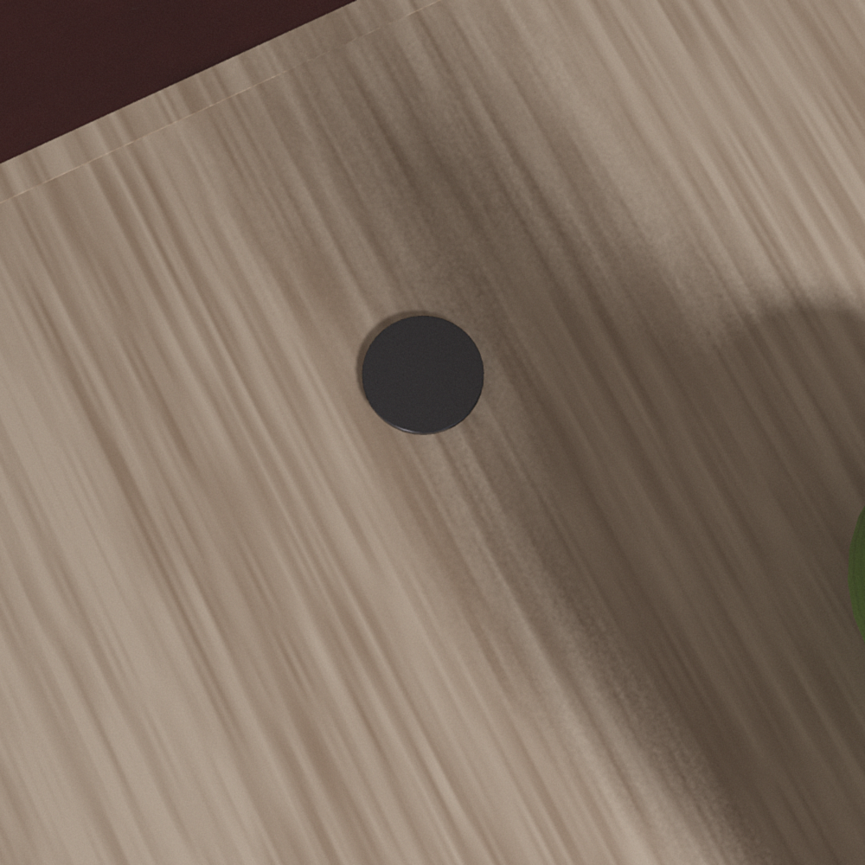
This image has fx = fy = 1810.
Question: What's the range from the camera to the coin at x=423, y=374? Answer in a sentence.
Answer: From where the picture was taken, the coin at x=423, y=374 is about 37.4 cm away.

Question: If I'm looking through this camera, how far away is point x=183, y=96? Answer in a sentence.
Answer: Measured from the camera, point x=183, y=96 is 39.1 cm away.

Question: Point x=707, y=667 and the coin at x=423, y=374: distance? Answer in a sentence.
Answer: The direct distance between point x=707, y=667 and the coin at x=423, y=374 works out to 8.3 cm.

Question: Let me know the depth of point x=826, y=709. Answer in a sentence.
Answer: Point x=826, y=709 appears at a camera distance of 36.0 cm.

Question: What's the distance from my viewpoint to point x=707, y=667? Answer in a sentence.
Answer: In this image, the depth of point x=707, y=667 is roughly 36.2 cm.

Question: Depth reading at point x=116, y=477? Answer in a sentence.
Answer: The camera's distance to point x=116, y=477 comes out to 37.1 cm.

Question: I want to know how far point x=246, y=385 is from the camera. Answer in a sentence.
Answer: Looking through the camera, point x=246, y=385 is about 37.6 cm away.

